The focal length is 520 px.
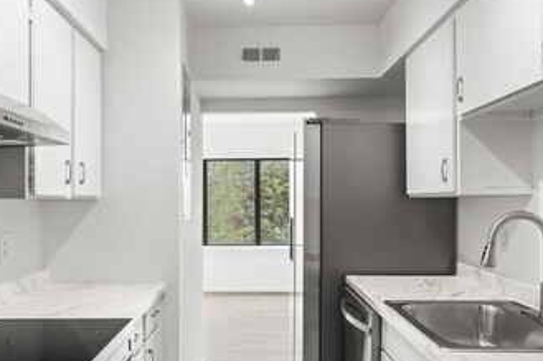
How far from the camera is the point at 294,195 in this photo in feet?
11.8

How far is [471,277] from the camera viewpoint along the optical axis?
2.82m

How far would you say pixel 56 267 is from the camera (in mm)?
2701

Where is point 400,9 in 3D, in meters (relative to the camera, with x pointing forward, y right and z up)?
(3.11, 0.75, 1.01)

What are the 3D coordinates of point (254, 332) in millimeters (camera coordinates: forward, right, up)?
(5153, -174, -1534)

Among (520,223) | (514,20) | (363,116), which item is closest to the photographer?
(514,20)

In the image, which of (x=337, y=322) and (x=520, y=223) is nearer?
(x=520, y=223)

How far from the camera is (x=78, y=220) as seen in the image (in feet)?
8.94

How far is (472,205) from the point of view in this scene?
2.84 m

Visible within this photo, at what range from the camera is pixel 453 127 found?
2.39 meters

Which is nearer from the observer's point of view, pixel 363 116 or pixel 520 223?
pixel 520 223

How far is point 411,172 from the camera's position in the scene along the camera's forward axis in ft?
9.47

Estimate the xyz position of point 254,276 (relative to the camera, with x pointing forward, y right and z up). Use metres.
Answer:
(7.12, -0.24, -1.33)

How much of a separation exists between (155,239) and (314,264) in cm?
95

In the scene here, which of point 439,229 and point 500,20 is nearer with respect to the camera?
point 500,20

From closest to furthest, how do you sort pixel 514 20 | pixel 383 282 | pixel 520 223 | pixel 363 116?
1. pixel 514 20
2. pixel 520 223
3. pixel 383 282
4. pixel 363 116

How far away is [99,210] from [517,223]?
2.06 meters

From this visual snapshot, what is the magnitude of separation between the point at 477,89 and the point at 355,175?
102 cm

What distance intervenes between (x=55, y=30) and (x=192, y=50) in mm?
1452

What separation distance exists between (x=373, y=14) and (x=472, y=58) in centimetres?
141

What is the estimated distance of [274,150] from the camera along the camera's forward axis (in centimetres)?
709

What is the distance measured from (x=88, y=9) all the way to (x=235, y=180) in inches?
186

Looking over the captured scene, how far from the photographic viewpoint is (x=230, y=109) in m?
4.29
